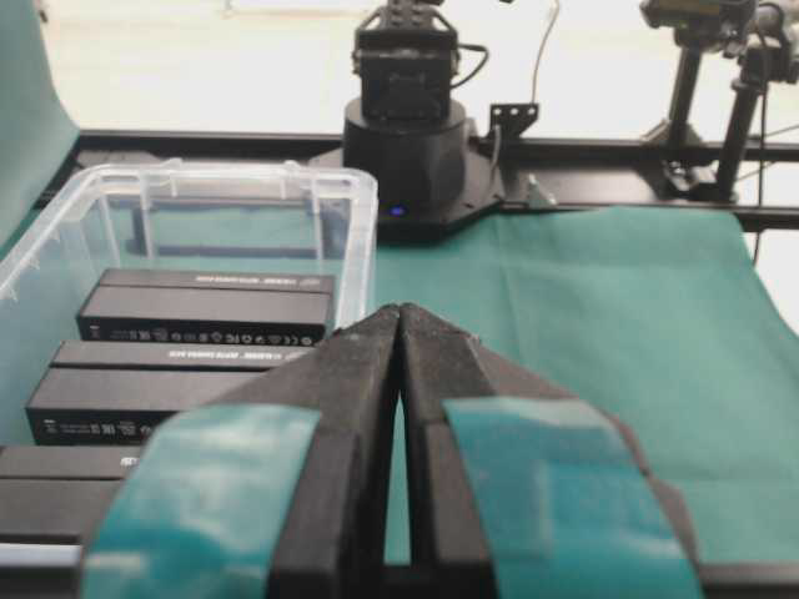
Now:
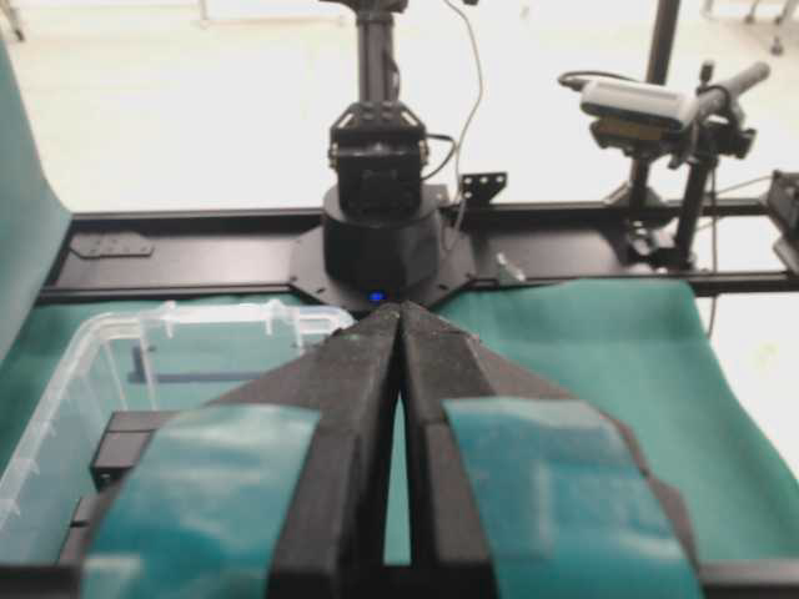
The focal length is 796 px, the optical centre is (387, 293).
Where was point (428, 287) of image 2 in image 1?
[453, 205]
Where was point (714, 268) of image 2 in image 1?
[760, 203]
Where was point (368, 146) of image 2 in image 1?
[396, 50]
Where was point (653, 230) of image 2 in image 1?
[693, 168]
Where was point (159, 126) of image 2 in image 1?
[177, 105]
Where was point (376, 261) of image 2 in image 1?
[399, 172]
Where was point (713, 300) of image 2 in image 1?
[758, 235]
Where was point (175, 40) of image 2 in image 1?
[199, 28]
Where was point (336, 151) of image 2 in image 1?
[361, 53]
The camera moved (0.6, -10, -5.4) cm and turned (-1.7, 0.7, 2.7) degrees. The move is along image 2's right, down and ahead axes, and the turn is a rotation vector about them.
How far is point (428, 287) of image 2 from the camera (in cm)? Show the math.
Match in image 1: (453, 205)
Lens distortion: small
Without the rotation = (453, 205) rotated by (1.7, -0.7, -2.7) degrees = (439, 178)
Shift in y = 178 − 287 = -109 px
Pixels from centre = 178 − 293 = -115 px
Depth = (focal length × move down − pixels from centre × move ahead) / shift = (796 × (-10) − (-115) × (-5.4)) / (-109) = (-7960 − 621) / (-109) = -8581 / (-109) = 78.7 cm
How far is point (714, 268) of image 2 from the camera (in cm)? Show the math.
Match in image 1: (760, 203)
Lens distortion: small
Without the rotation = (760, 203) rotated by (1.7, -0.7, -2.7) degrees = (745, 162)
Shift in y = 162 − 268 = -106 px
Pixels from centre = 162 − 293 = -131 px
Depth = (focal length × move down − pixels from centre × move ahead) / shift = (796 × (-10) − (-131) × (-5.4)) / (-106) = (-7960 − 707.4) / (-106) = -8667.4 / (-106) = 81.8 cm
